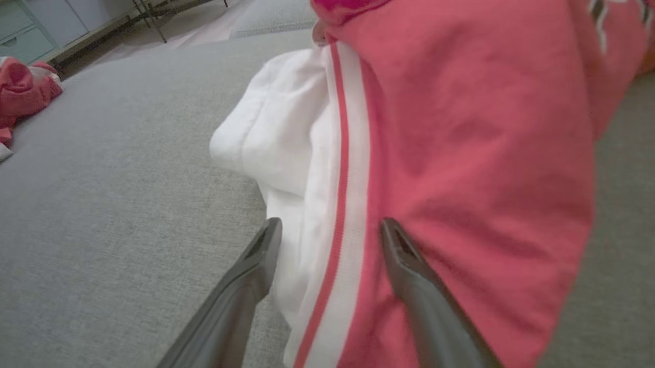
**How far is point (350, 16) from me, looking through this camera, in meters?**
0.114 m

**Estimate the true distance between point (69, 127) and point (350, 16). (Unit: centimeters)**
33.9 cm

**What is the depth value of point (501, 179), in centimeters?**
7.5 cm

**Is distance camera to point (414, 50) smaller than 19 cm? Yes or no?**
yes

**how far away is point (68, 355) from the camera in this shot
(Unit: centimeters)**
12.4 cm

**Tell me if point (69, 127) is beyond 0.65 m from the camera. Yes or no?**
no

